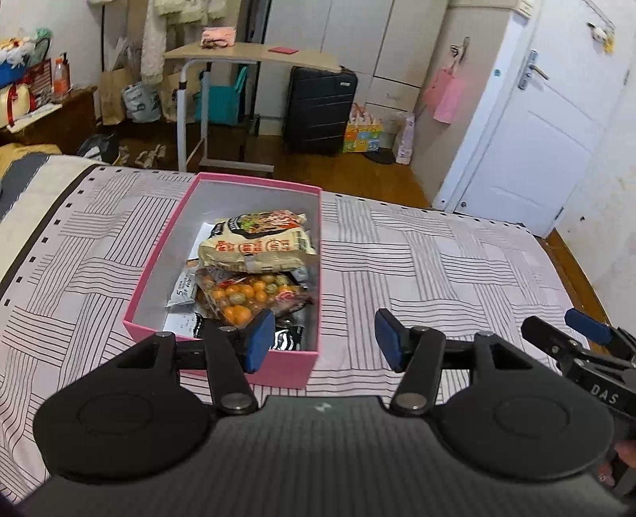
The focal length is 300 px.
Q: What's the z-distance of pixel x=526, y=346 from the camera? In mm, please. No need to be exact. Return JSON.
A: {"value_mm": 435}
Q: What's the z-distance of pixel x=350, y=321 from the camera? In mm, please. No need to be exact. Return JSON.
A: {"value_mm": 430}
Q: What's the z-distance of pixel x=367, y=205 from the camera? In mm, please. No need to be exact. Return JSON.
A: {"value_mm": 667}
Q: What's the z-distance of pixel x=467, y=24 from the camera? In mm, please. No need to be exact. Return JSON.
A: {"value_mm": 1158}
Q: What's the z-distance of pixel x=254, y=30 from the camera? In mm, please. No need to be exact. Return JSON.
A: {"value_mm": 1458}
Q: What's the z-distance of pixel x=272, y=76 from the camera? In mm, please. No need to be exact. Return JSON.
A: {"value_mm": 1518}
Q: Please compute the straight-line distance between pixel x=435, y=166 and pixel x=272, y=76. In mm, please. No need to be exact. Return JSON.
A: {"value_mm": 1070}
